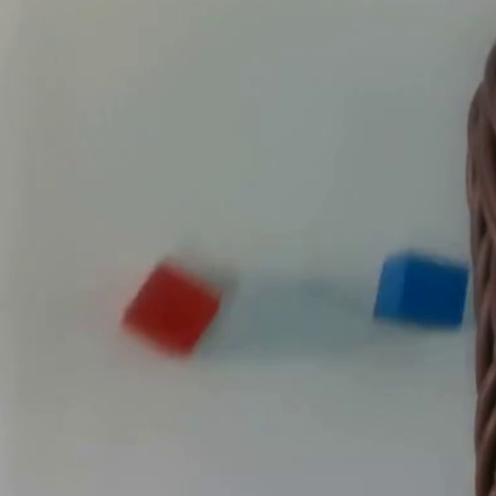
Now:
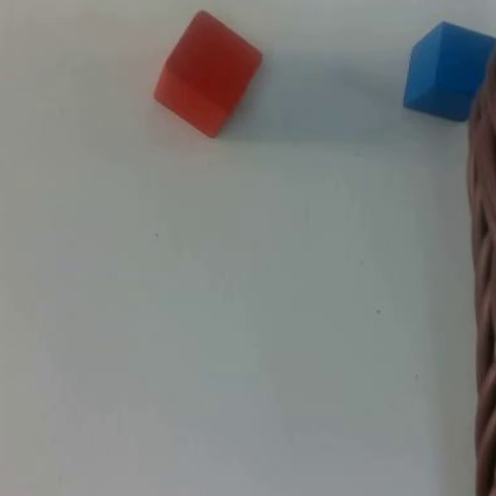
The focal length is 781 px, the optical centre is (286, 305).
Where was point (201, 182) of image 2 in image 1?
[166, 405]
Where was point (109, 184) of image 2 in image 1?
[74, 413]
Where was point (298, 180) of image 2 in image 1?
[264, 397]
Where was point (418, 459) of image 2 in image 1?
out of view
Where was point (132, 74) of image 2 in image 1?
[103, 301]
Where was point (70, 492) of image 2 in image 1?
out of view
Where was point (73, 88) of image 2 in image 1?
[44, 320]
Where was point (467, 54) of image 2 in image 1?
[434, 280]
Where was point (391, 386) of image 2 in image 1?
out of view
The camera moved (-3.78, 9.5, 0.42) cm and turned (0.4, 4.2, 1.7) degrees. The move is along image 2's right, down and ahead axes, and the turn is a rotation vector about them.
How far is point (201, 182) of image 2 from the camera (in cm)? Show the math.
In image 1: (166, 405)
Lens distortion: small
Corrected for the turn = (166, 405) rotated by (-0.4, -4.2, -1.7) degrees = (110, 416)
Disparity in y = 416 - 182 = 234 px
Pixels from centre = 416 - 305 = 111 px
Depth = (focal length * move down - pixels from centre * move ahead) / disparity = (781 * 9.5 - 111 * 0.42) / 234 = (7419.5 - 46.62) / 234 = 7372.88 / 234 = 31.5 cm
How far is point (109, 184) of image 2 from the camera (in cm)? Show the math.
In image 1: (74, 413)
Lens distortion: small
Corrected for the turn = (74, 413) rotated by (-0.4, -4.2, -1.7) degrees = (14, 428)
Disparity in y = 428 - 184 = 244 px
Pixels from centre = 428 - 305 = 123 px
Depth = (focal length * move down - pixels from centre * move ahead) / disparity = (781 * 9.5 - 123 * 0.42) / 244 = (7419.5 - 51.66) / 244 = 7367.84 / 244 = 30.2 cm
